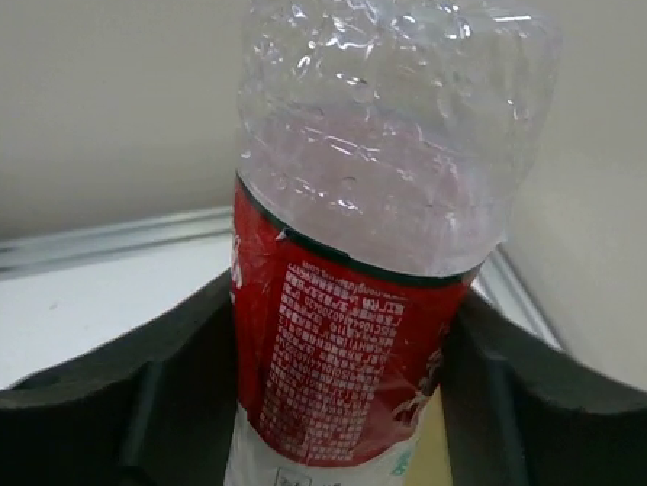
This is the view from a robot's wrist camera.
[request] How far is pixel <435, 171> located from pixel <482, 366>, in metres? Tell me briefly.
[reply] In the real scene, pixel <435, 171> and pixel <482, 366> are separated by 0.034 m, point to point.
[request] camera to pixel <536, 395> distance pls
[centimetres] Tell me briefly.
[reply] Pixel <536, 395> has a depth from the camera of 6.7 cm.
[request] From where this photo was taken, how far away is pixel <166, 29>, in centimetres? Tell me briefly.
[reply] The distance from the camera to pixel <166, 29> is 56.9 cm.
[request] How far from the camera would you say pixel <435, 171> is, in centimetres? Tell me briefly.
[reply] From the lens, pixel <435, 171> is about 9.9 cm away.
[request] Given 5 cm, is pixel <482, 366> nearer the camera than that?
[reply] nope
